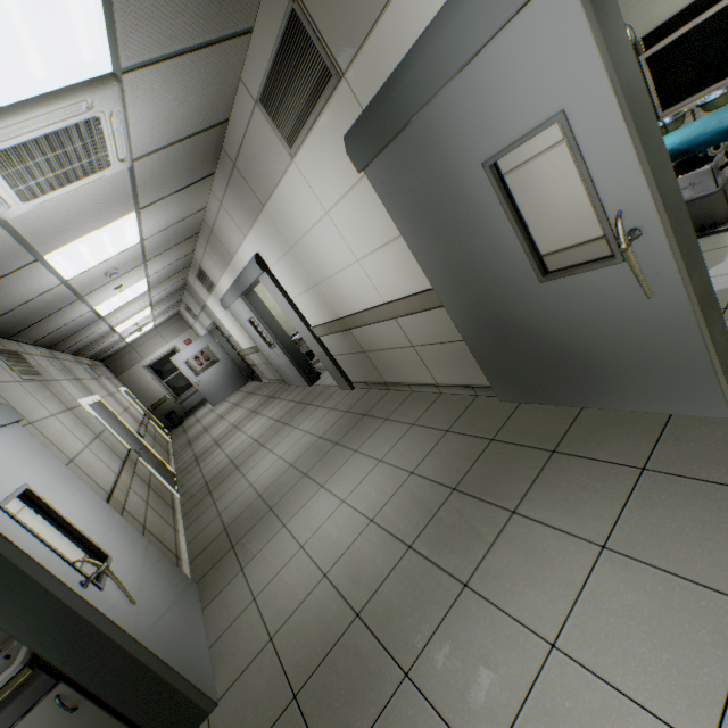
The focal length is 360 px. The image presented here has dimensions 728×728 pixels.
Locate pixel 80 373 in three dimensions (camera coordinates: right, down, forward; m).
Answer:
(-5.76, 0.20, 7.39)

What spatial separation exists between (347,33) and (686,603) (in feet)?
10.3

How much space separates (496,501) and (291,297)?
12.5 feet

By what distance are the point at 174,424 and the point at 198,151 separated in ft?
39.0

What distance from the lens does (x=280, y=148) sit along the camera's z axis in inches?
124

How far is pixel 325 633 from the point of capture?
2.21 m

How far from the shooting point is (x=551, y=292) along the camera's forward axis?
6.93 feet

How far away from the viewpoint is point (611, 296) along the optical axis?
1.88m

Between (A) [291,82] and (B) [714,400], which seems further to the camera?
(A) [291,82]

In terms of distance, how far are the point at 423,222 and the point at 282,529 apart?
296 centimetres

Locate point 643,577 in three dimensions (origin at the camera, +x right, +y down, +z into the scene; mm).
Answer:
(1172, 895, 1527)

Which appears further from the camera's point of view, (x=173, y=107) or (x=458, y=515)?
(x=173, y=107)

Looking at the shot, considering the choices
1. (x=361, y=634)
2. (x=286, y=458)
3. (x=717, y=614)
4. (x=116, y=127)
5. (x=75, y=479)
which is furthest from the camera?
(x=286, y=458)

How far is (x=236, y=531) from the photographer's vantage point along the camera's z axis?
397 cm

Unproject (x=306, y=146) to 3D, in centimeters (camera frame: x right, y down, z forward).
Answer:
(-46, -173, 289)

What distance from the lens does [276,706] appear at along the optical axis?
2.00 m

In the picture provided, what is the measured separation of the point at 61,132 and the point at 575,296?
3121 millimetres

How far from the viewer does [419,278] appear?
2.96 metres

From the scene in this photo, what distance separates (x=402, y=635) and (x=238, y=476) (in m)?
4.01

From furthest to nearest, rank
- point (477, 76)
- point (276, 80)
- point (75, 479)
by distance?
point (75, 479)
point (276, 80)
point (477, 76)

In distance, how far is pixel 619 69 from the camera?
1424 millimetres

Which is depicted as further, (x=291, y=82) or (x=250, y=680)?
(x=291, y=82)

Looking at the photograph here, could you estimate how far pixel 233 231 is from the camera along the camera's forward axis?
198 inches
